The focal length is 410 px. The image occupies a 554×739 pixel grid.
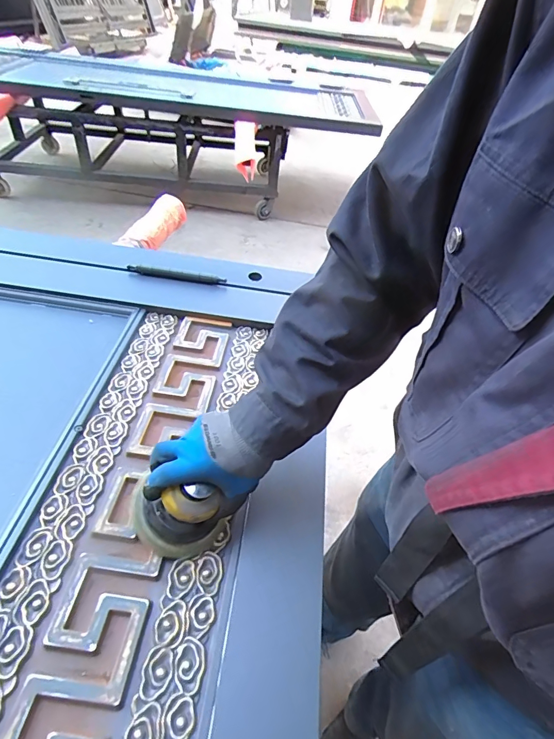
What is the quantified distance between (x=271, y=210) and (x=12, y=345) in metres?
2.256

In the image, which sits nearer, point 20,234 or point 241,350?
point 241,350

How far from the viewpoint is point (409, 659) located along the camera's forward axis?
0.432 metres

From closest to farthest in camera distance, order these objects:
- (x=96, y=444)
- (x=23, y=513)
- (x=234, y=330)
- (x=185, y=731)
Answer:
(x=185, y=731) → (x=23, y=513) → (x=96, y=444) → (x=234, y=330)

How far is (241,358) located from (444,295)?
1.566 feet

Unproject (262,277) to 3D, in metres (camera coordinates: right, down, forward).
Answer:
(-0.031, -0.195, 0.867)

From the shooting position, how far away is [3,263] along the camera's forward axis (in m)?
0.858

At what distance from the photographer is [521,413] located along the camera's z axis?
0.649 ft

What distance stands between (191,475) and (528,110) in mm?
397

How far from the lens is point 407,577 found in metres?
0.387

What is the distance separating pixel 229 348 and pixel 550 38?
23.28 inches

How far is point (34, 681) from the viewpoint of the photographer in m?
0.388

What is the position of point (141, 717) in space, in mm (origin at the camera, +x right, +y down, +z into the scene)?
(-127, 326, 381)

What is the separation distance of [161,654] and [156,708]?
4.3 cm

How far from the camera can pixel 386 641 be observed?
107.5 centimetres

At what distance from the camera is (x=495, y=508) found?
19.2 cm

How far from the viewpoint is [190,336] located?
0.745 metres

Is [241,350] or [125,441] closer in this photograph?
[125,441]

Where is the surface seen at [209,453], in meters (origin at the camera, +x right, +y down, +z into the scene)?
(-0.071, 0.089, 0.430)

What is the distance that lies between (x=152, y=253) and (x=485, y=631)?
0.803 metres

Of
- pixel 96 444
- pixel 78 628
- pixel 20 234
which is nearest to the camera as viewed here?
pixel 78 628

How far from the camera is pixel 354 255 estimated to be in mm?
406
